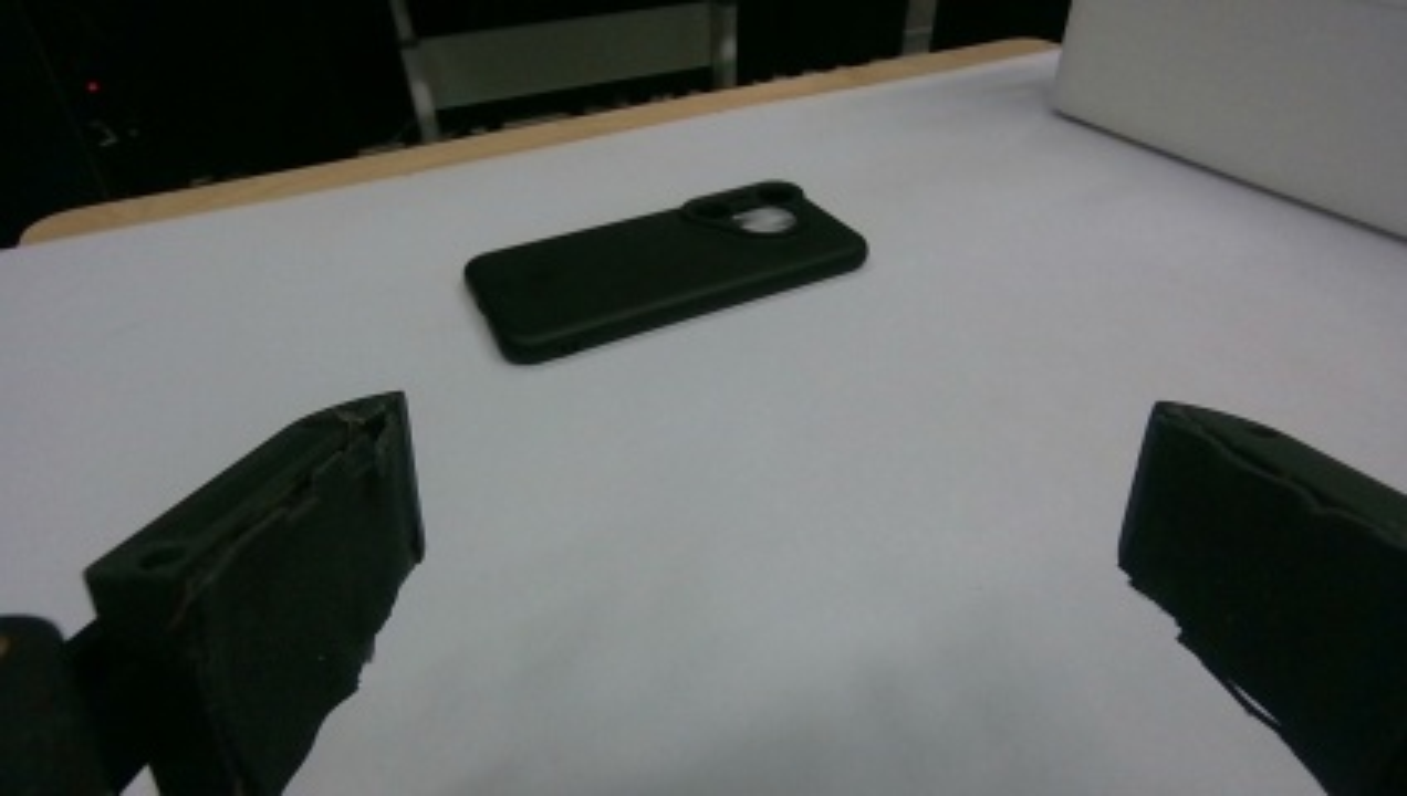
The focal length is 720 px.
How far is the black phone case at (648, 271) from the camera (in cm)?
31.6
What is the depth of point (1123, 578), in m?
0.192
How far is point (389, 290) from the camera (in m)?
0.307
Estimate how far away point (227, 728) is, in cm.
5.8
